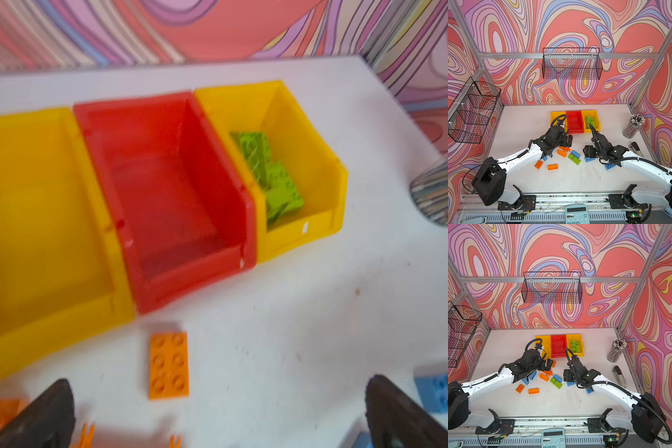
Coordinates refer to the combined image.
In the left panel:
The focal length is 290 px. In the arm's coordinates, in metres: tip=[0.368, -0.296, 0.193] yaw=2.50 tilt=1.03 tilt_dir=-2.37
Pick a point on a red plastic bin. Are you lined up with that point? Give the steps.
Red plastic bin: pixel (171, 190)
Going straight down, the gripper lands at: (157, 414)
Error right in the image: about -0.005 m (measured in the arm's xy plane; from this camera angle, the point appears right of the landing spot)
Error up in the image: about 0.207 m
Image right, in the arm's axes = (cos(yaw), sin(yaw)) = (cos(2.50), sin(2.50)) = (-0.801, 0.598)
Image up, in the arm's axes = (-sin(yaw), cos(yaw)) = (-0.598, -0.801)
Move = error right * image right + error up * image up = -0.005 * (-0.801, 0.598) + 0.207 * (-0.598, -0.801) = (-0.120, -0.169) m
New position = tip + move = (0.368, -0.296) + (-0.120, -0.169) = (0.248, -0.465) m
Distance to move = sqrt((-0.120)^2 + (-0.169)^2) = 0.207 m
Lined up (within 0.02 m)? 0.207 >= 0.02, so no
